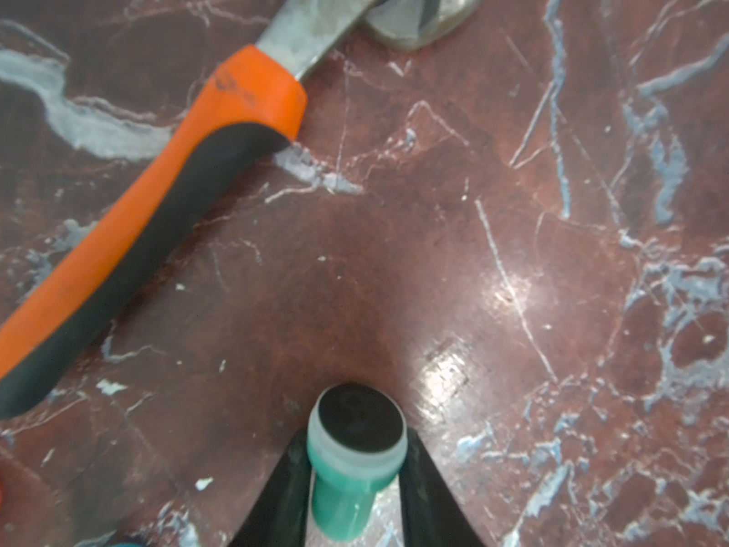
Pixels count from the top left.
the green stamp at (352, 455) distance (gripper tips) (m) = 0.023
